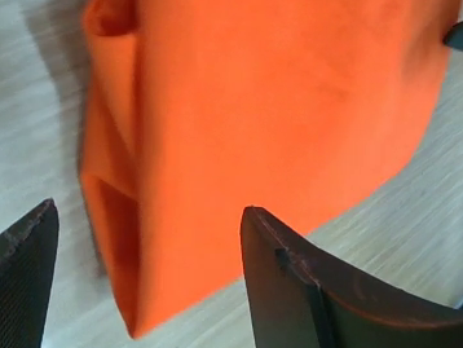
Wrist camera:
To reach the orange t-shirt at pixel column 268, row 51, the hand has to go right.
The axial distance from the jaws to the orange t-shirt at pixel column 268, row 51 is 0.07 m.
